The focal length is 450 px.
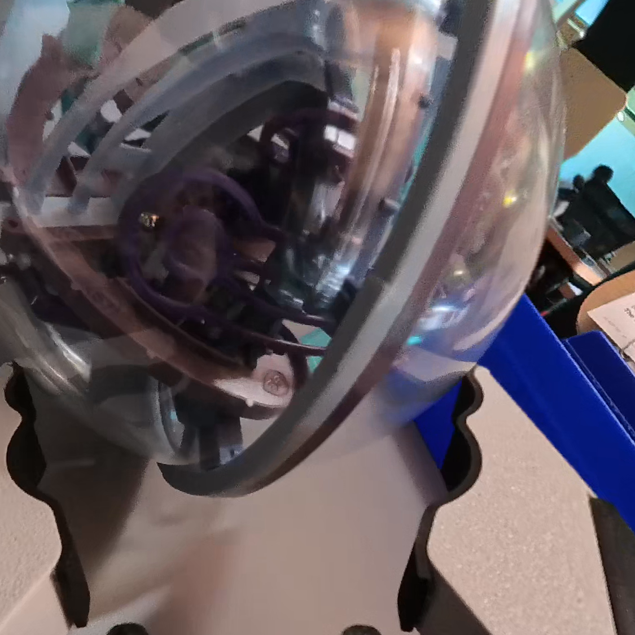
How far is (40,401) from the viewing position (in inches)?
5.68

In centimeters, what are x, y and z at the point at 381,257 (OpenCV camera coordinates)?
(0.8, -0.8, 6.9)

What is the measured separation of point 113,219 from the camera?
0.084m

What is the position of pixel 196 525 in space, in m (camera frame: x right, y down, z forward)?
(-0.046, 0.079, 0.157)

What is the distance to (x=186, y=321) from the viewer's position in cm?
8.5

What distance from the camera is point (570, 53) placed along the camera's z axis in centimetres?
195.5

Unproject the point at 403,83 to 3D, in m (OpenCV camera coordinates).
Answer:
(0.011, -0.034, 0.077)

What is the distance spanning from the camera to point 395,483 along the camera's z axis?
10.60 inches

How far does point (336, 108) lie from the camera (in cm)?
7.9

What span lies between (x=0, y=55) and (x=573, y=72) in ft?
7.279

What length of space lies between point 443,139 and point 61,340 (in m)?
0.079

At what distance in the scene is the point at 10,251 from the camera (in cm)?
8.8

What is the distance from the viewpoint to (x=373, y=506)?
0.241 m

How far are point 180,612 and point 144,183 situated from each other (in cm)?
13.1

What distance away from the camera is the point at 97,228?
0.277ft
